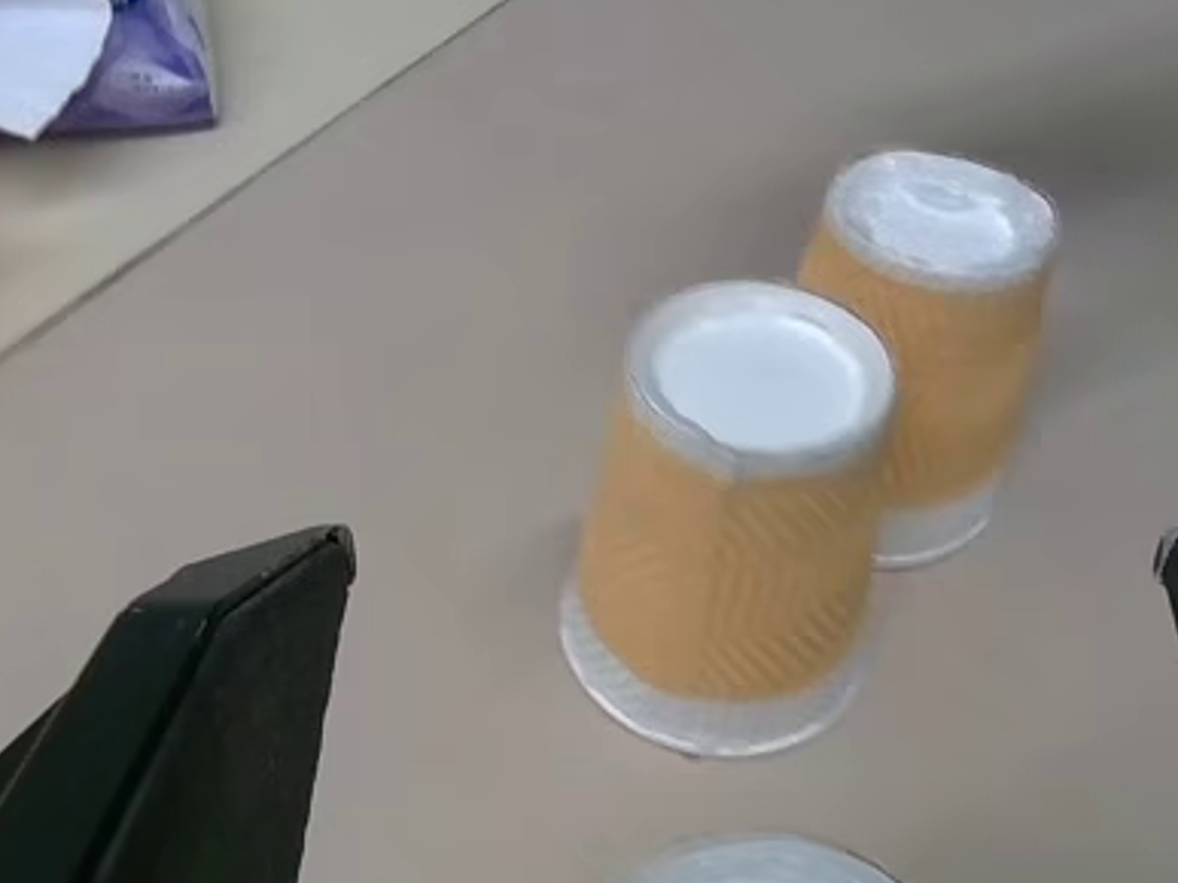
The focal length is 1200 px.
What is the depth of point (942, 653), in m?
0.283
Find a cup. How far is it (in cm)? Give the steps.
Position in the image: (716, 598)
Edges: (697, 755), (753, 283)
Size in pixels = sqrt((753 - 697)^2 + (755 - 283)^2) = 475 px
True size: about 10.1 cm
Depth = focal length * true size / size in pixels = 1200 * 10.1 / 475 = 25.5 cm
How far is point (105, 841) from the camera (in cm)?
6.1
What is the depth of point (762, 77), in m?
0.473
